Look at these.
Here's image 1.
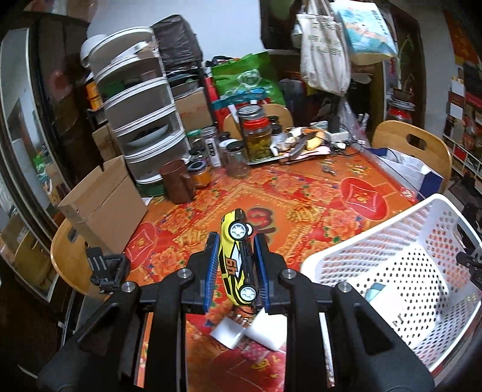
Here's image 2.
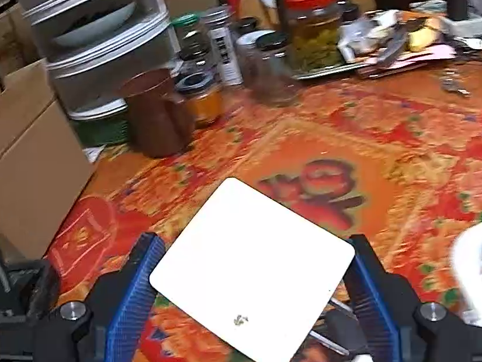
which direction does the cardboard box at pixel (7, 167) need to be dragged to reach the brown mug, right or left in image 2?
right
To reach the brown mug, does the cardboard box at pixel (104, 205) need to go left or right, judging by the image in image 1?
right
